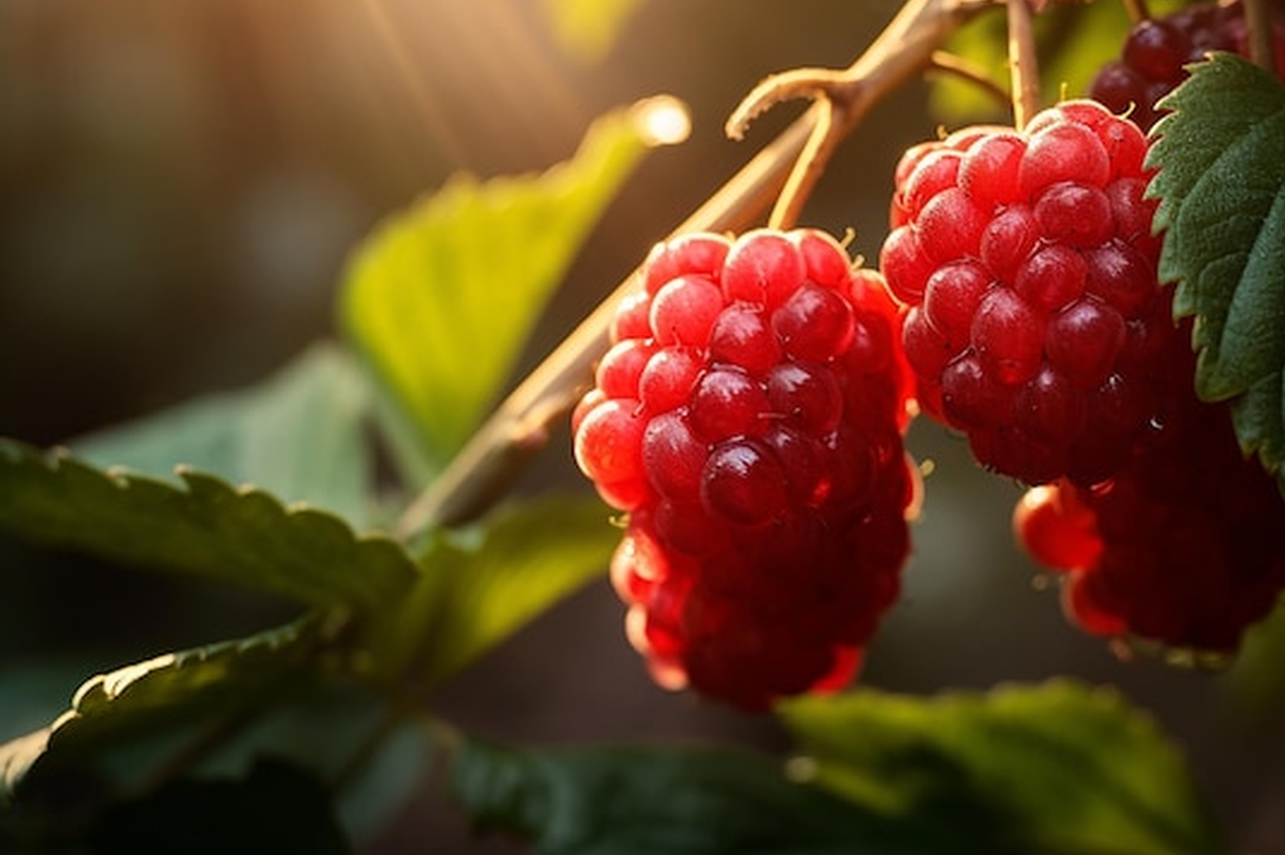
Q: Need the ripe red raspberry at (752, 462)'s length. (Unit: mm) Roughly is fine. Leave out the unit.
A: 25
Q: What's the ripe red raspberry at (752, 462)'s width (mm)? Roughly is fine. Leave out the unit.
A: 17
